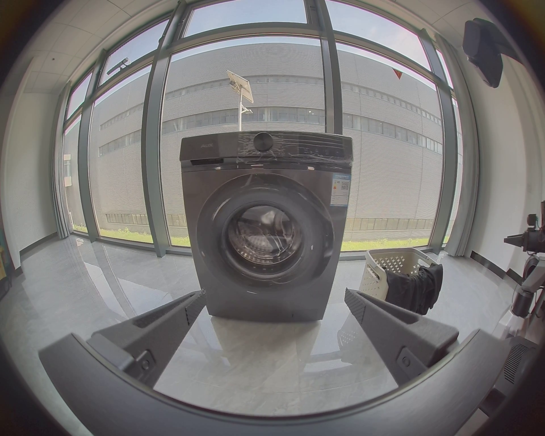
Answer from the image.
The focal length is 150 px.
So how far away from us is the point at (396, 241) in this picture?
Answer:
about 122.9 cm
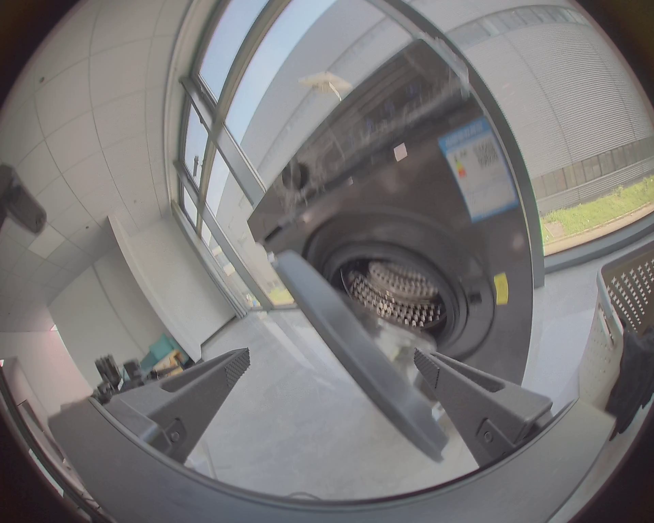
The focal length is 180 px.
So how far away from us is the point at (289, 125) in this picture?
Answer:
about 94.9 cm
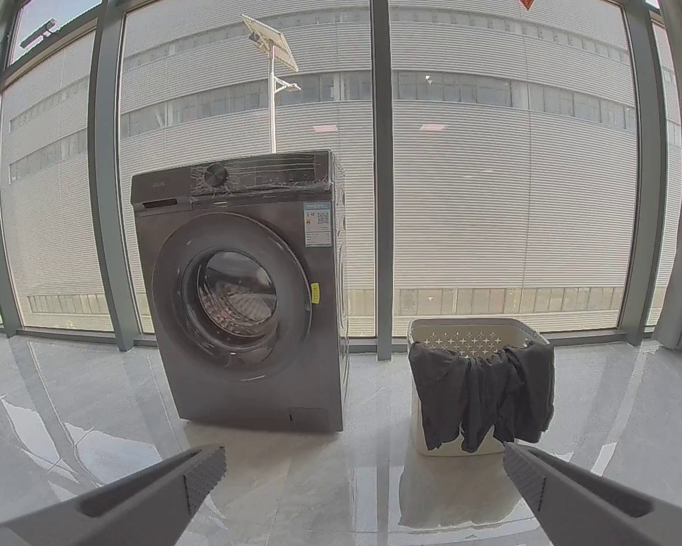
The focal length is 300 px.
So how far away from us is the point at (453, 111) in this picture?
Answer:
about 122.4 cm
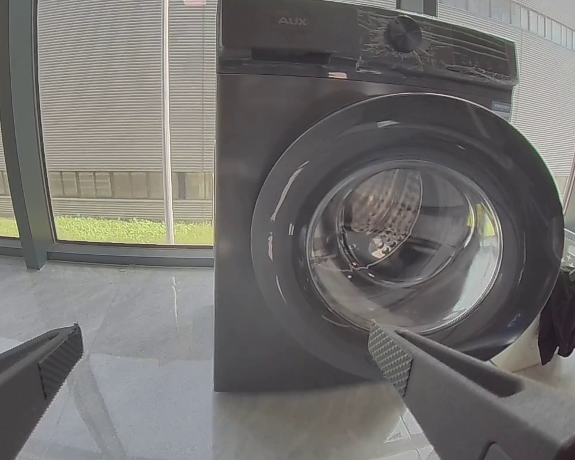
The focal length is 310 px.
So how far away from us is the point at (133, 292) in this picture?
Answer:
about 100.3 cm
